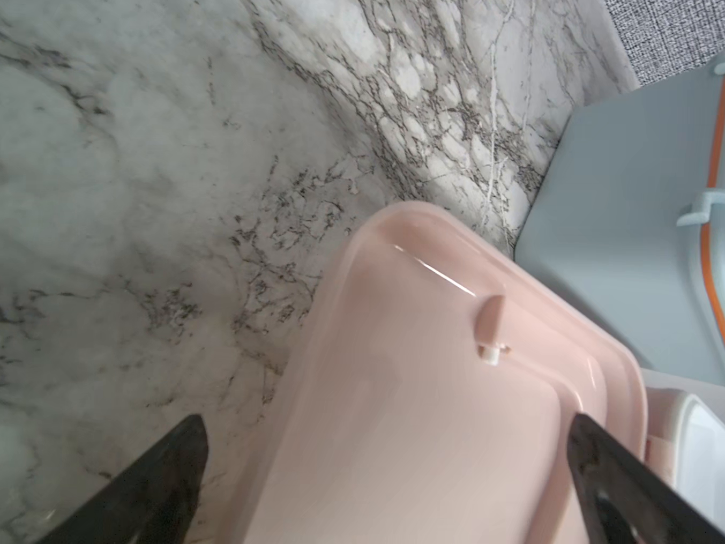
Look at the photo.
left or right to line up w/ the lid at (x=695, y=473)? Answer in a sentence.
=> The side of the gripper that the lid at (x=695, y=473) is on is the right.
How far past the fingertips, in the pointing direction, is the lid at (x=695, y=473) in cm? Answer in a sentence.
=> For the fingertips to be even with the lid at (x=695, y=473), the arm must advance 6.4 cm.
